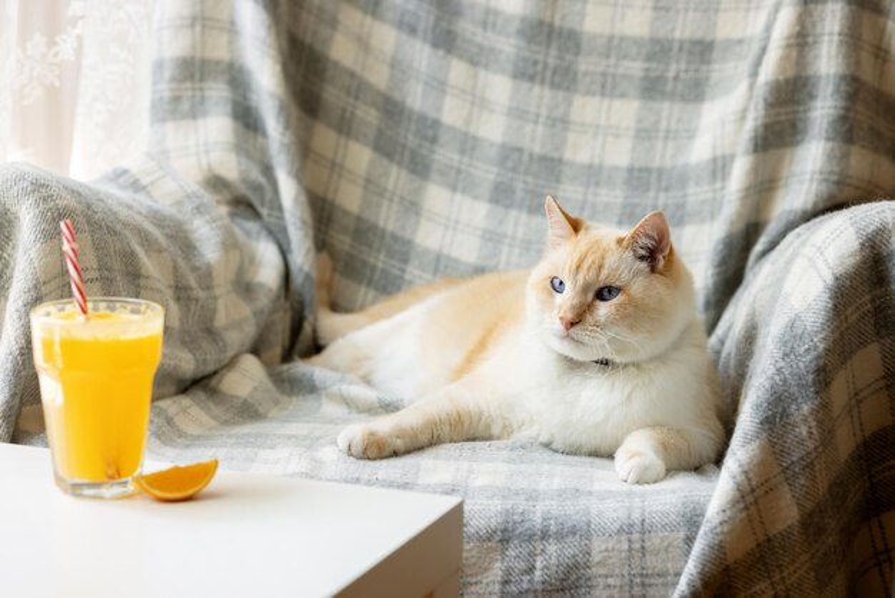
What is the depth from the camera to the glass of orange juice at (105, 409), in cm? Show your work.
Edges: (96, 297), (98, 497)
Real span across the line of sight ~ 15.9 cm
Apparent span = sqrt((98 - 96)**2 + (497 - 297)**2) = 200 px
Focal length ~ 1140 px
Distance from the camera = focal length * real span / apparent span = 1140 * 15.9 / 200 = 90.6 cm
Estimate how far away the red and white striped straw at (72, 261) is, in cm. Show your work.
Edges: (64, 218), (81, 315)
Real span across the line of sight ~ 7.8 cm
Apparent span = sqrt((81 - 64)**2 + (315 - 218)**2) = 98 px
Distance from the camera = focal length * real span / apparent span = 1140 * 7.8 / 98 = 90.7 cm
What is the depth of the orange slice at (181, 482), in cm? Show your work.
Edges: (133, 482), (218, 467)
Real span across the line of sight ~ 6.9 cm
Apparent span = sqrt((218 - 133)**2 + (482 - 467)**2) = 86 px
Distance from the camera = focal length * real span / apparent span = 1140 * 6.9 / 86 = 91.5 cm
